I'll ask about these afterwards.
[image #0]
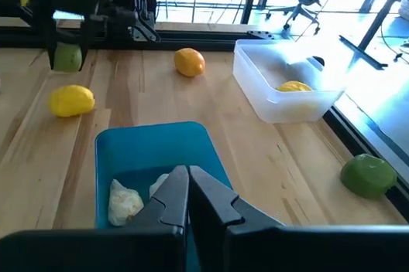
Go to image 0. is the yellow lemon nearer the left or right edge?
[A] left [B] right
A
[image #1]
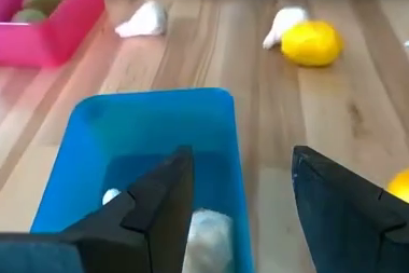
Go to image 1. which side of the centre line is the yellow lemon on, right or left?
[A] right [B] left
A
